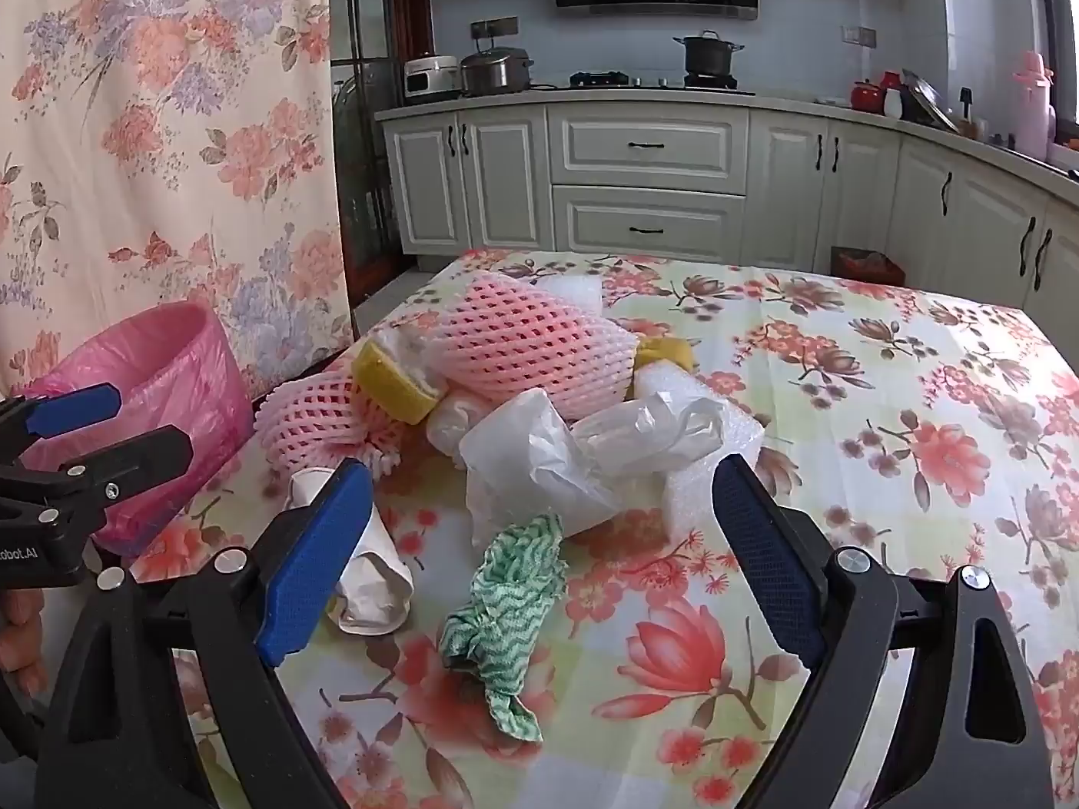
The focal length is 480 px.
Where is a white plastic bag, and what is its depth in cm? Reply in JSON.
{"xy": [525, 461], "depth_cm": 21.5}
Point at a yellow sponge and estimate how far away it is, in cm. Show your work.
Pixel: (388, 367)
Endpoints: (373, 400), (420, 351)
Apparent span = √((420 - 373)² + (400 - 351)²) = 68 px
Real span ≈ 3.9 cm
Depth = focal length × real span / apparent span = 480 × 3.9 / 68 = 27.5 cm
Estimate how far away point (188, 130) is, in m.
0.45
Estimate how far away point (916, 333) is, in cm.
37.8
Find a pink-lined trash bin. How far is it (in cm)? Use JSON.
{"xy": [184, 353], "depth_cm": 29.0}
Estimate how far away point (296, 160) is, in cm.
64.4
